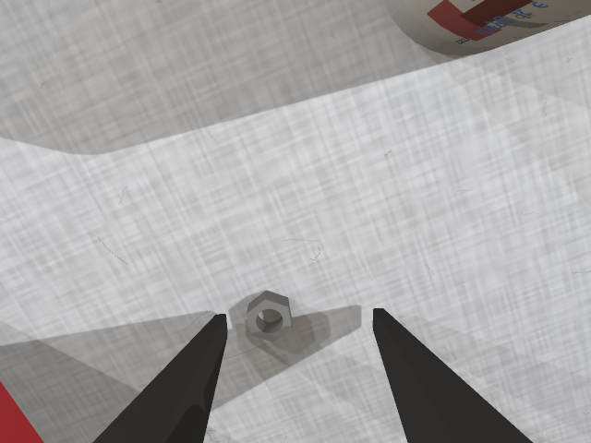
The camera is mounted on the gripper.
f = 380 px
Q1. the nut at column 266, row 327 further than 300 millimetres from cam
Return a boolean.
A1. False

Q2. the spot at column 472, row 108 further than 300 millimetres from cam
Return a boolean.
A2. False

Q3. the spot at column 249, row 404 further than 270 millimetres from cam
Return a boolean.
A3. False

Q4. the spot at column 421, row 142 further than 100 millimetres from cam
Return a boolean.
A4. True

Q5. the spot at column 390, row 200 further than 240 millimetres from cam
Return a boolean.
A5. False

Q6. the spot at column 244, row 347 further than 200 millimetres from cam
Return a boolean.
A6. False

